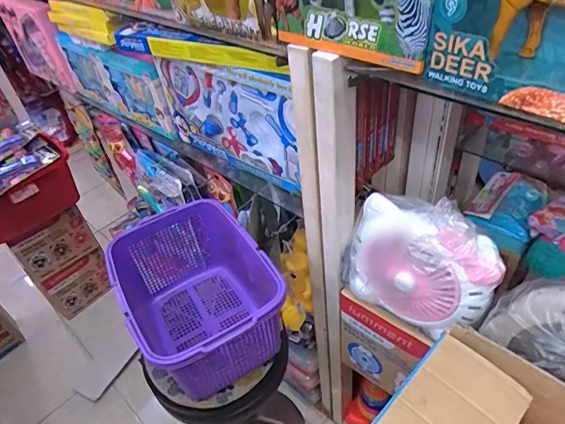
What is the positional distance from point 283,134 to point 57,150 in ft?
3.105

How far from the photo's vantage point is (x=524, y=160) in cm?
209.8

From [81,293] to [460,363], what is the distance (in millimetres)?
1641

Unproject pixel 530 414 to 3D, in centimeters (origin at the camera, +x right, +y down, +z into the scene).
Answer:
(38.2, 31.2, 64.9)

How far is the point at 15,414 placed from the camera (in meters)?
1.579

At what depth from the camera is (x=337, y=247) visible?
84.6 cm

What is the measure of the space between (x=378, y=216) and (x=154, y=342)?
0.620m

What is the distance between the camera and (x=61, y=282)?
172.4 centimetres

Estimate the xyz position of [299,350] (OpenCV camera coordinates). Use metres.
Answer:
(0.054, 0.429, 1.312)

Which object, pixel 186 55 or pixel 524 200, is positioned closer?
pixel 186 55

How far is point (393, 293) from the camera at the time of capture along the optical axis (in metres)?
0.789

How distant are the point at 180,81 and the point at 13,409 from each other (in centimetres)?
143.6

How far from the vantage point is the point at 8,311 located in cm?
180.5

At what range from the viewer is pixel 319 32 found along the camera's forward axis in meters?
0.586

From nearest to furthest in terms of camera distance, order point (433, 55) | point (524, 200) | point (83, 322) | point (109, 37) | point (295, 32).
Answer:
1. point (433, 55)
2. point (295, 32)
3. point (109, 37)
4. point (524, 200)
5. point (83, 322)

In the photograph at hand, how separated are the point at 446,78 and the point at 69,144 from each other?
2.554 meters

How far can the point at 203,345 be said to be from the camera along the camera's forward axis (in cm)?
73.7

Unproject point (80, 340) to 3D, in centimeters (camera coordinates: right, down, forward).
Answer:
(-83.8, 53.2, 174.8)

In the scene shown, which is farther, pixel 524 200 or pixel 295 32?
pixel 524 200

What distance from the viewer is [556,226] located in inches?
39.28

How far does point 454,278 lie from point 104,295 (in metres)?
1.590

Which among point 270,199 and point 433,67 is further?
point 270,199

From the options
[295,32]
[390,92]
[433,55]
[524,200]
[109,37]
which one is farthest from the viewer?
[524,200]
